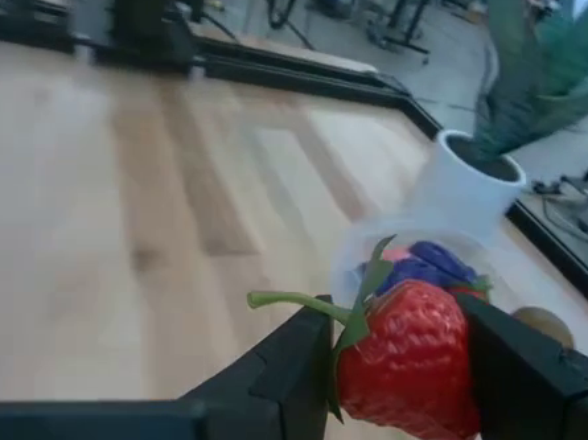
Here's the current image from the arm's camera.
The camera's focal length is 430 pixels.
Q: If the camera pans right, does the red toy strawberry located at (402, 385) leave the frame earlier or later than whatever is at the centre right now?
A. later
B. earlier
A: A
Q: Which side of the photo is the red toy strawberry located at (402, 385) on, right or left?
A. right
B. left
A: A
